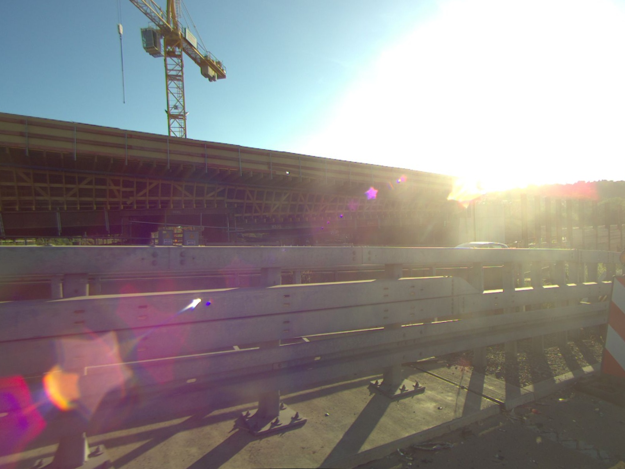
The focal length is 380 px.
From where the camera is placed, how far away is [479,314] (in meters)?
4.46

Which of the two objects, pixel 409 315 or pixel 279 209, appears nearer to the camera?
pixel 409 315

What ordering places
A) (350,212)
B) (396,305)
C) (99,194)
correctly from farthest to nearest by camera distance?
(350,212), (99,194), (396,305)

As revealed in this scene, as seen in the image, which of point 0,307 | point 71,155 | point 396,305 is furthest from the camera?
point 71,155

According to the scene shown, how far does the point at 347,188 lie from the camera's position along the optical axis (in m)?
25.6

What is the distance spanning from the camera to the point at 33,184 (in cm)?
1689

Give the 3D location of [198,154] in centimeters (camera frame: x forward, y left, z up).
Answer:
(1869, 559, 379)

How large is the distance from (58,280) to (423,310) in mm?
2957

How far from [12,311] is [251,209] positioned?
17134 mm

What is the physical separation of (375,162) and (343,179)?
110 inches

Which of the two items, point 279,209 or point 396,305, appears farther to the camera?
point 279,209

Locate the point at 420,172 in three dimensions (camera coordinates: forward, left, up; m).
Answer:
(27.37, -7.62, 4.16)

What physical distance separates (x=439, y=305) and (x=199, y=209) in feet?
62.1

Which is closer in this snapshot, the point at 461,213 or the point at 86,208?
the point at 86,208

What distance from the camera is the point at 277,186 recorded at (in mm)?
23587

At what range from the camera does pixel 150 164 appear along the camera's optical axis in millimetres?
17606

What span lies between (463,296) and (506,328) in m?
1.00

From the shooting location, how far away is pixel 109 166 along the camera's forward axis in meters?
18.7

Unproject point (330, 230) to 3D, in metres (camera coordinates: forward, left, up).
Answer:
(25.18, -1.17, 0.27)

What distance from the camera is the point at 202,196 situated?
69.0 feet

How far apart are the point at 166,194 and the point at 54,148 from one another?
18.3 feet

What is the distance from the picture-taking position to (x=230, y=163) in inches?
770

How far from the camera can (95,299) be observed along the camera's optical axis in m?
6.40
